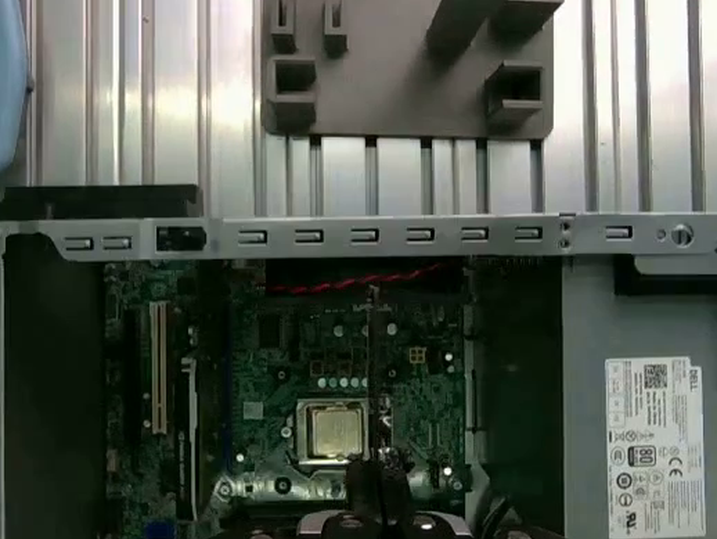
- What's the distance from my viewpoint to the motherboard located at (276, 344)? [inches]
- Looks like 14.5 in.
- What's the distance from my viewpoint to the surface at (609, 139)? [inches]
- Looks like 15.6 in.
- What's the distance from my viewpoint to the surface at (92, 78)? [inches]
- Looks like 15.0 in.
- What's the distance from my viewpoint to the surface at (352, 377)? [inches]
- Looks like 14.7 in.
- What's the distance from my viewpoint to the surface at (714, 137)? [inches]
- Looks like 15.8 in.
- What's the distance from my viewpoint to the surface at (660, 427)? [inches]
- Looks like 9.4 in.
